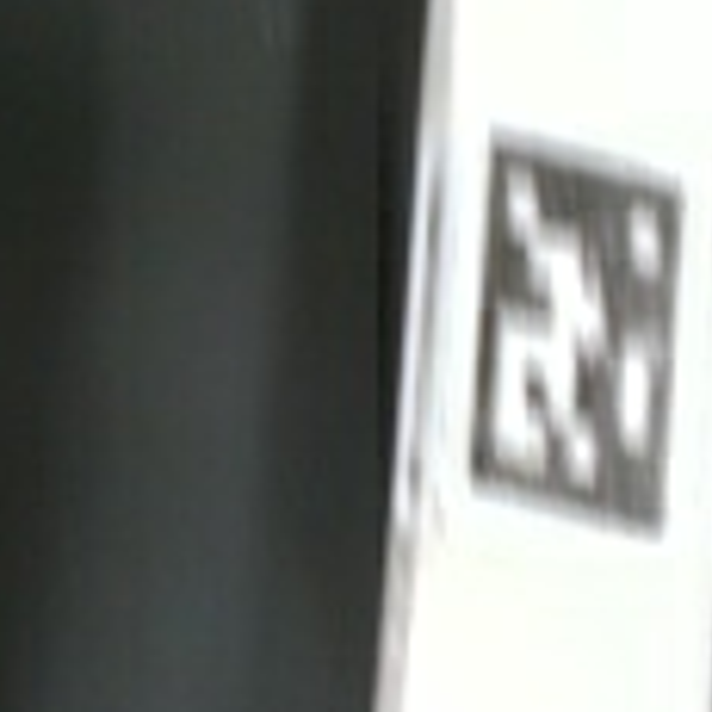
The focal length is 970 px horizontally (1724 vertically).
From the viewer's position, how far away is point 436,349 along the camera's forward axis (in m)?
0.096

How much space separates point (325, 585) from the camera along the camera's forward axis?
12.3 cm

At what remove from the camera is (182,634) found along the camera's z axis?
0.122 metres

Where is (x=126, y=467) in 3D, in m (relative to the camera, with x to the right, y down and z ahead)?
(-0.029, 0.008, 0.123)

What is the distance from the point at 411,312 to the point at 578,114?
1.21 inches

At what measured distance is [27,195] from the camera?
12.4 centimetres

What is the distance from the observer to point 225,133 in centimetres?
12.5

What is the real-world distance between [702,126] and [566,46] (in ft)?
0.046

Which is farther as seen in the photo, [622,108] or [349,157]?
[349,157]

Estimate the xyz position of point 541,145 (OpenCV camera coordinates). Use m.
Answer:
(0.018, -0.012, 0.097)

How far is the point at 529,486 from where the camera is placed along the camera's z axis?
9.5cm

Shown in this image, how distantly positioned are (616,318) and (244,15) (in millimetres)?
55

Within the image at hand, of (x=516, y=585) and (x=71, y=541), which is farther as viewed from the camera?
(x=71, y=541)

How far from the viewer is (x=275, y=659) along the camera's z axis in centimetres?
12.3

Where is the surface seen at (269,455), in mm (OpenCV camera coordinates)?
(-11, 7, 124)

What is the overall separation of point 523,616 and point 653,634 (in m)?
0.012

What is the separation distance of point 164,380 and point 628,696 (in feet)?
0.200

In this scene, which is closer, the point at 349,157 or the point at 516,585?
the point at 516,585

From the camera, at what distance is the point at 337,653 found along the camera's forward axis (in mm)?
123

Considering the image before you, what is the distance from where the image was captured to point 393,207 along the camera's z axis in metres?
0.126
